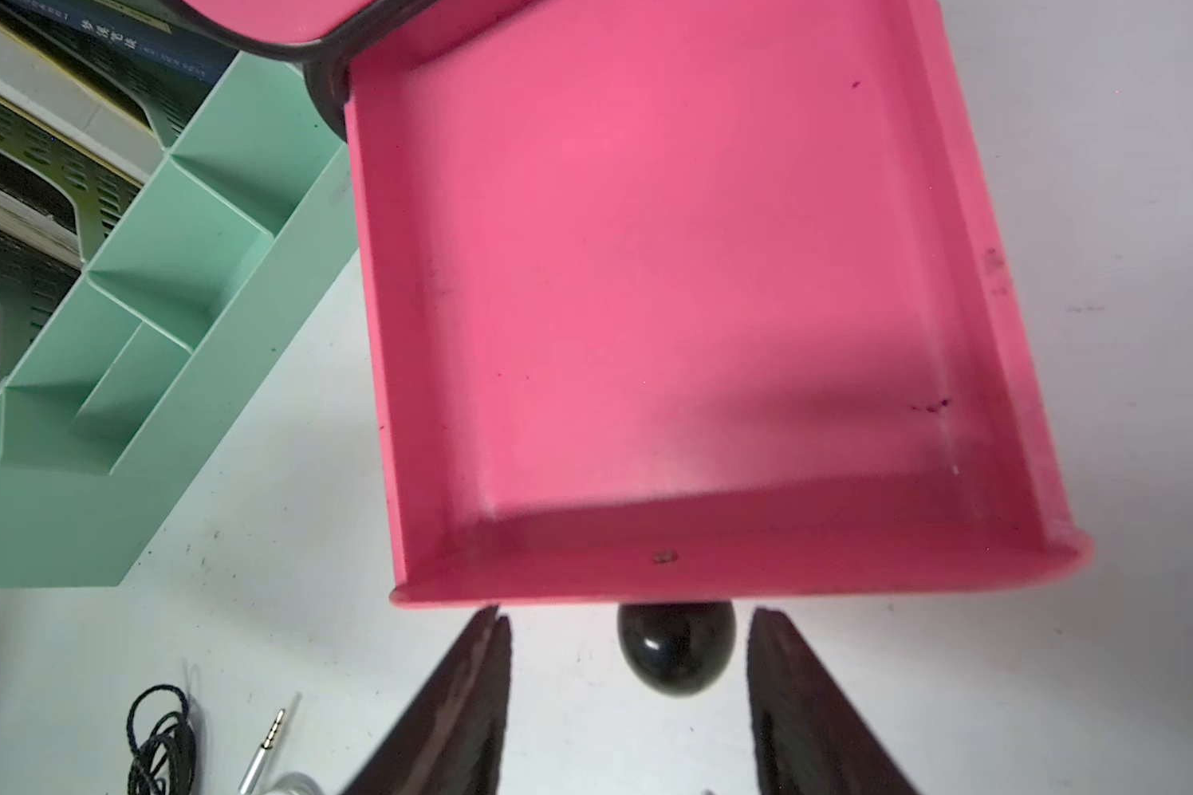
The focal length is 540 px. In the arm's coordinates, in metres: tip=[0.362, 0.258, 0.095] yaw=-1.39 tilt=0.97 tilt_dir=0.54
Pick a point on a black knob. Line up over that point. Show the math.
Black knob: at (674, 637)
Where the gripper would land: (703, 627)
Offset right in the picture ≈ -0.007 m
Offset up in the picture ≈ -0.003 m
Picture right, in the arm's axes = (cos(yaw), sin(yaw)) = (cos(-1.39), sin(-1.39)) = (0.180, -0.984)
Picture up, in the arm's axes = (-sin(yaw), cos(yaw)) = (0.984, 0.180)
Move = offset right × picture right + offset up × picture up = -0.007 × (0.180, -0.984) + (-0.003) × (0.984, 0.180) = (-0.004, 0.006) m
Goal = tip + move = (0.362, 0.258) + (-0.004, 0.006) = (0.358, 0.264) m
Length of the move = √((-0.004)² + 0.006²) = 0.007 m
Lined up already (within 0.02 m)? 0.007 < 0.02, so yes
